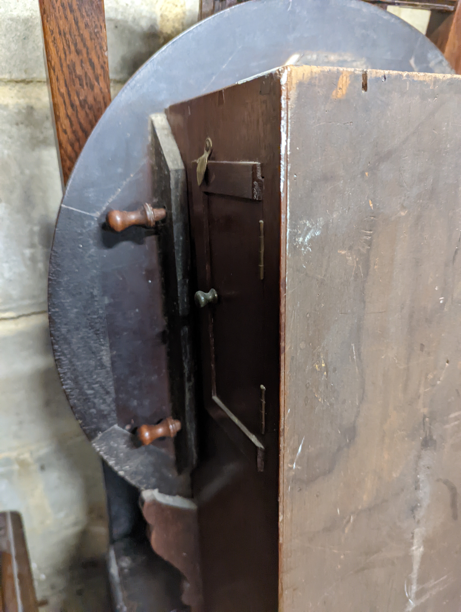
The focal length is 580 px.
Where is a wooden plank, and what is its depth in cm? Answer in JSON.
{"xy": [234, 179], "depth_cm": 89.8}
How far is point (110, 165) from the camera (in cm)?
109.8
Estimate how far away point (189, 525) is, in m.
1.341
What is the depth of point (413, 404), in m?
1.048
